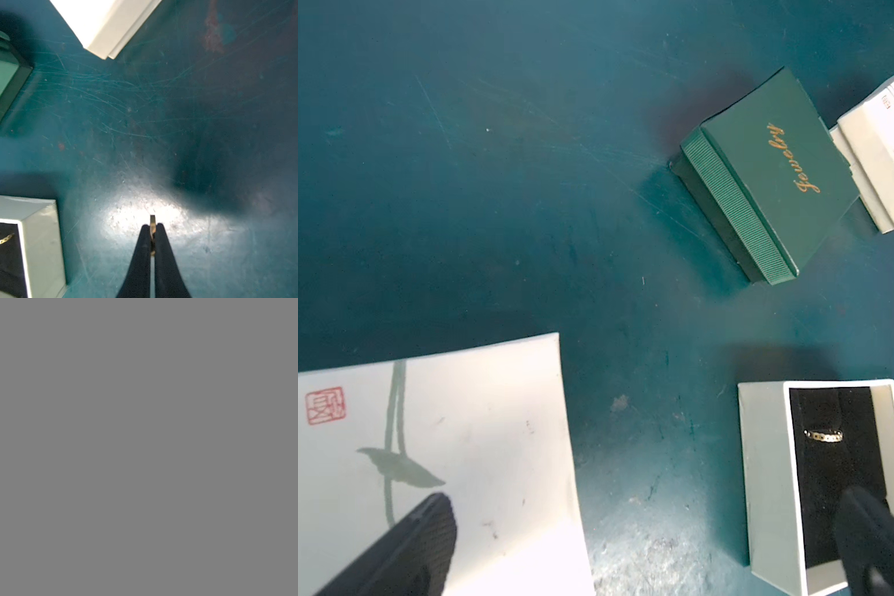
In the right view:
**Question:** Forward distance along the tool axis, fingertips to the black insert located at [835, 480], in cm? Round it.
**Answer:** 7 cm or so.

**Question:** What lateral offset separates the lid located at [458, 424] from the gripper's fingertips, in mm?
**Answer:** Best guess: 60 mm left.

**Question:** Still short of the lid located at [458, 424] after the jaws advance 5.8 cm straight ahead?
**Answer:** no

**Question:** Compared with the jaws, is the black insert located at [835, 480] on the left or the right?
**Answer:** Right, as far as I can tell.

